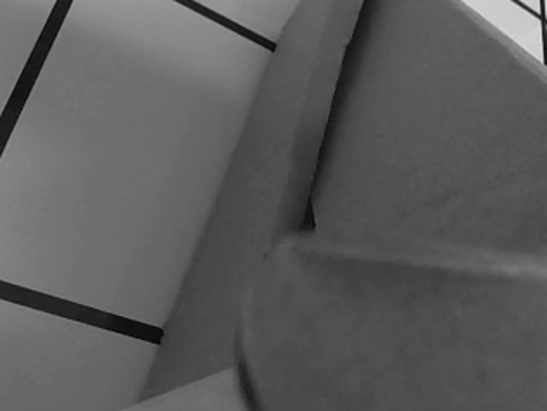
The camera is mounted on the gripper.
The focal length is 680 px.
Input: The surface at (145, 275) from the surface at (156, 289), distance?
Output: 0.004 m
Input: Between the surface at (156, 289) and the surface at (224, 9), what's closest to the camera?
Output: the surface at (156, 289)
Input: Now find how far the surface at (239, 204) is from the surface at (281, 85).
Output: 0.039 m
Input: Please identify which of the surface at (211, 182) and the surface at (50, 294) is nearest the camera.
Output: the surface at (50, 294)
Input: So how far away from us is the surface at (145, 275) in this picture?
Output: 0.176 m
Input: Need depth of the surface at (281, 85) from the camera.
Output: 0.193 m
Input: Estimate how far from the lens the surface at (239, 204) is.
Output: 0.177 m
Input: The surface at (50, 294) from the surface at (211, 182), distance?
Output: 0.052 m
